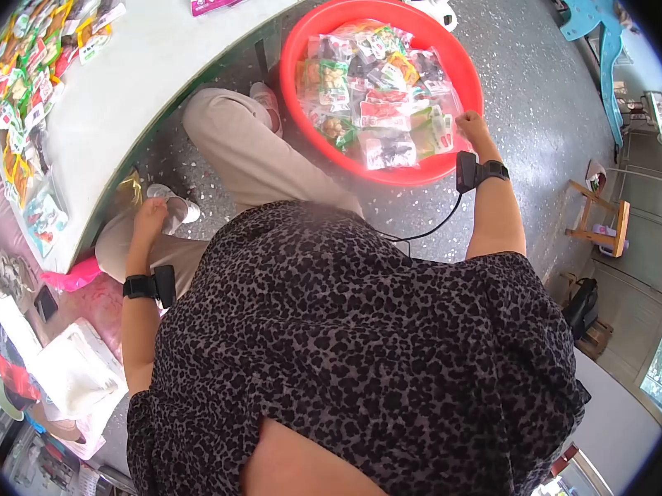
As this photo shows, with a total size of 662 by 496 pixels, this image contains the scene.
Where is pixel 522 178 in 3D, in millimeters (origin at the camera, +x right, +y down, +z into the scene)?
(931, -333, 932)

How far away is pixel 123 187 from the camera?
0.632 metres

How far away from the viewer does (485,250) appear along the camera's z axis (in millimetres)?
293

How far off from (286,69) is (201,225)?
560mm

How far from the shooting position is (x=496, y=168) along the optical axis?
0.336m

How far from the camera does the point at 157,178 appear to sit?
70.1cm

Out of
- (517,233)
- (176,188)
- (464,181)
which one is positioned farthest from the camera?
(176,188)

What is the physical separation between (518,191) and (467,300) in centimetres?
119.6

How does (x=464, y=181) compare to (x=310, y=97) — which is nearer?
(x=464, y=181)

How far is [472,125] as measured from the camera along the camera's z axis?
0.396 metres

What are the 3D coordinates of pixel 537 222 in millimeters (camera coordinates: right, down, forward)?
(1103, -133, 1011)

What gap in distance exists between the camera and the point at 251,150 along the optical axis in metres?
0.349

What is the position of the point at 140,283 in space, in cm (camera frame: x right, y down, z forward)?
(-29.8, 5.6, 31.2)

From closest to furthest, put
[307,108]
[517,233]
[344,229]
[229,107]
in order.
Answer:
1. [344,229]
2. [517,233]
3. [229,107]
4. [307,108]

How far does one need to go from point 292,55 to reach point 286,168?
1.379ft

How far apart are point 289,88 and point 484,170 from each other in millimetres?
489

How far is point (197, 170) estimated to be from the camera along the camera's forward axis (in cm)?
71.8

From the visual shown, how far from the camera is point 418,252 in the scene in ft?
3.057

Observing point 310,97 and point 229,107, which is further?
point 310,97

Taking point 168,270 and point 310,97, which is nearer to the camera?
point 168,270

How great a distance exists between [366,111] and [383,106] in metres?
0.050

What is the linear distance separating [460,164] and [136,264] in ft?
1.812

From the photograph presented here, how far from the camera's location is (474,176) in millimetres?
359
